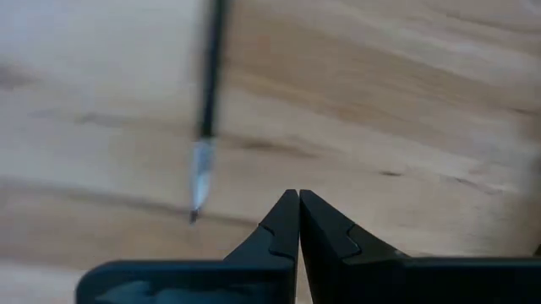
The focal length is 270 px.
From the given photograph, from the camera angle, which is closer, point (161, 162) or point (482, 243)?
point (161, 162)

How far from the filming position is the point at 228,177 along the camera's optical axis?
12.1cm

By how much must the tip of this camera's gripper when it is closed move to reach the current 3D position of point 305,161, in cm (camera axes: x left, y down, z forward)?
(-0.3, -1.4, 1.4)

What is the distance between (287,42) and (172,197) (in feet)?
0.267

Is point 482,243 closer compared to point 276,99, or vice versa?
point 276,99

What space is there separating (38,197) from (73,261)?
0.034 metres

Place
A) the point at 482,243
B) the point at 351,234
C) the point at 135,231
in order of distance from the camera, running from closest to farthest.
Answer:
1. the point at 351,234
2. the point at 135,231
3. the point at 482,243

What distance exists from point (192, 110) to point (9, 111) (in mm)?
67

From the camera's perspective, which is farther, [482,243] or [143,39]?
[482,243]

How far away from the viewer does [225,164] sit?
0.119 meters

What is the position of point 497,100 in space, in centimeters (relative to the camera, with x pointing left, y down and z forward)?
(-10.2, -2.3, 12.5)

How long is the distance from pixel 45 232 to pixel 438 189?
0.183 m

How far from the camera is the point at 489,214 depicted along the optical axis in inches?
5.68

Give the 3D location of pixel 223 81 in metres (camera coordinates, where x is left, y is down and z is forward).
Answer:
(0.021, -0.028, 0.108)

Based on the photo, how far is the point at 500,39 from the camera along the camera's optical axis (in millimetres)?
117

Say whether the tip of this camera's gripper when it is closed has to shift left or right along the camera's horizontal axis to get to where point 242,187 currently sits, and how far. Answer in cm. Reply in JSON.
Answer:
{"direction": "left", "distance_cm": 2.6}

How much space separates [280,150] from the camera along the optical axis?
0.393ft

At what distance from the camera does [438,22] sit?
11.1 centimetres

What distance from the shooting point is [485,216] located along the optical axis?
145 mm

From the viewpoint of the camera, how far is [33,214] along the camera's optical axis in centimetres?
11.5

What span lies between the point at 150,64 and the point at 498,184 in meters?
0.173

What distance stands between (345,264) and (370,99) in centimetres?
8.2

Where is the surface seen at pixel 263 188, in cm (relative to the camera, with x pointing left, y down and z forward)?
(0.6, 1.7, 12.4)

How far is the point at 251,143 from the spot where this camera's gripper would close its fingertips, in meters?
0.031

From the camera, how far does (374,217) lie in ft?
0.447

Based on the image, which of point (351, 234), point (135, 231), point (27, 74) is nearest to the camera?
point (351, 234)

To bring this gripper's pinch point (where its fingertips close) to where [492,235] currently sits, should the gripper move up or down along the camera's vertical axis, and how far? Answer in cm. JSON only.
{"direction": "down", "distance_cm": 2.7}
